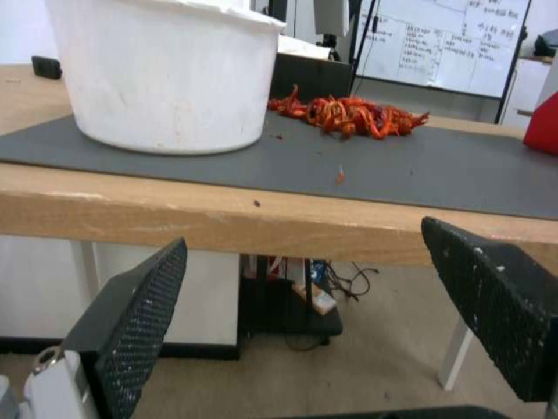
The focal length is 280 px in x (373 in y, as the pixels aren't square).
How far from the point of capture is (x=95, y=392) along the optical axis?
2.68 inches

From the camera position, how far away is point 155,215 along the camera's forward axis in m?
0.173

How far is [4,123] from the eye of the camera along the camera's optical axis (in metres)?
0.265

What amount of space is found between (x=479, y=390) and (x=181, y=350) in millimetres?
1170

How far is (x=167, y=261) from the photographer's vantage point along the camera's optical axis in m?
0.100

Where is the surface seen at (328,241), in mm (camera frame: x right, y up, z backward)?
(32, -15, -185)

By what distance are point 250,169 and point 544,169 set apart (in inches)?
15.76

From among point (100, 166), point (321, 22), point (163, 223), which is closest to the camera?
point (163, 223)

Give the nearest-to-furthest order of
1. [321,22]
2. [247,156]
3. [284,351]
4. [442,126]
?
[247,156]
[442,126]
[284,351]
[321,22]

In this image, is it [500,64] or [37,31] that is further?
[500,64]

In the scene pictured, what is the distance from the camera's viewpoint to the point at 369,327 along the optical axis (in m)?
1.305

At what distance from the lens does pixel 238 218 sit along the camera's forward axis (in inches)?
6.96

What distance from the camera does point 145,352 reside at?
85 millimetres

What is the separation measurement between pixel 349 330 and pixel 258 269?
459mm

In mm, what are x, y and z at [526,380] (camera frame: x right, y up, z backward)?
(62, -32, -70)

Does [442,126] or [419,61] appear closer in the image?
[442,126]

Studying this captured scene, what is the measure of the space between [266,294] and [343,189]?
1103 millimetres

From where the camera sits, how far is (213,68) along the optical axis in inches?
8.16

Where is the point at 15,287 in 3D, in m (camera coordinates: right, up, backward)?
(-0.870, -0.188, -0.922)

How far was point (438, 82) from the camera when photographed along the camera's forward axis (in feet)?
8.581

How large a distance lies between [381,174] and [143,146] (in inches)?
8.21

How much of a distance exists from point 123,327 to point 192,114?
0.165 metres

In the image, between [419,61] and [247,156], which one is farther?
[419,61]
